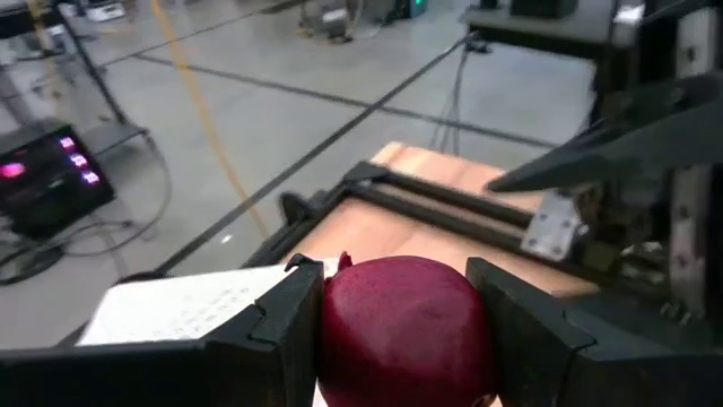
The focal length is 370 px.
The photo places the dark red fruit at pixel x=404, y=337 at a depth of 8 cm.
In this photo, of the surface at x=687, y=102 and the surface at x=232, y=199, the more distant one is the surface at x=232, y=199.
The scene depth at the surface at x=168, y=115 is 298 cm.
